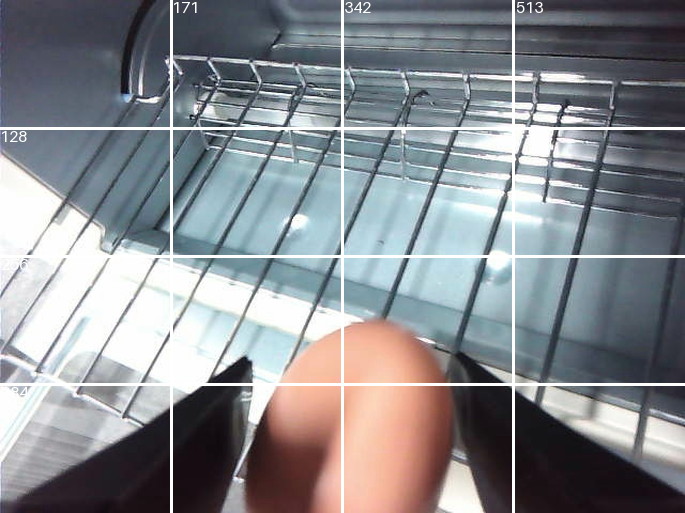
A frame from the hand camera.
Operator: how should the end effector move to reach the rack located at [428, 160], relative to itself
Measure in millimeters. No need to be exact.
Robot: right by 38; up by 29; forward by 135
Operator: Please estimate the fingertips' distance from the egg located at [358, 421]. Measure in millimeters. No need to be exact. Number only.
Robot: 28
